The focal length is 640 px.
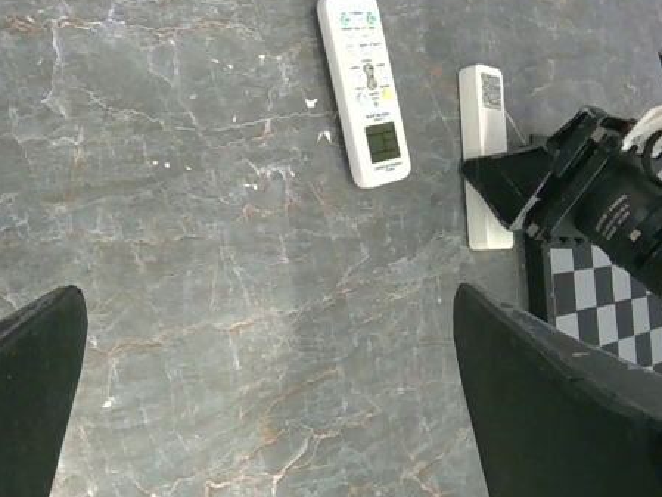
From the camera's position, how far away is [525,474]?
0.111 metres

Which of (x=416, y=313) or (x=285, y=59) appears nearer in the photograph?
(x=285, y=59)

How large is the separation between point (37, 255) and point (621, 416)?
286 millimetres

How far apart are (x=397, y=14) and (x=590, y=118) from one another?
6.39 inches

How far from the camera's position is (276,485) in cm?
39.4

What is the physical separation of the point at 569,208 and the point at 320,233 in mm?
173

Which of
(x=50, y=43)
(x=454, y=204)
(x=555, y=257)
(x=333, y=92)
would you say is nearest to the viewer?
(x=50, y=43)

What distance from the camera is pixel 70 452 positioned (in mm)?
311

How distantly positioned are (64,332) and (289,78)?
312mm

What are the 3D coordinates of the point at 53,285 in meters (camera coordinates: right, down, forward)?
(-0.138, 0.018, 0.307)

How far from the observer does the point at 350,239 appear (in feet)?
1.452

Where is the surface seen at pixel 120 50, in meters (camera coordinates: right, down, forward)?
(-0.115, -0.108, 0.334)

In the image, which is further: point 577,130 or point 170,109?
point 577,130

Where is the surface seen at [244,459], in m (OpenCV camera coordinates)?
(-0.052, 0.125, 0.380)

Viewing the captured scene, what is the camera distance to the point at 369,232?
455 millimetres

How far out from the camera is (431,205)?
0.502 m

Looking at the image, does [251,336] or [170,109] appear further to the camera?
[251,336]

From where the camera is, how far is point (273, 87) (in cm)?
40.3

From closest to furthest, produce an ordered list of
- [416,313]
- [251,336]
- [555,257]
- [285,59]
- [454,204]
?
1. [251,336]
2. [285,59]
3. [416,313]
4. [454,204]
5. [555,257]

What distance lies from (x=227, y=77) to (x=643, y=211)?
0.275m

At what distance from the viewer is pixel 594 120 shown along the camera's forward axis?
42.2 cm

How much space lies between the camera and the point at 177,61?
35.8 centimetres

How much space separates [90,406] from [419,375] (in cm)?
25.1
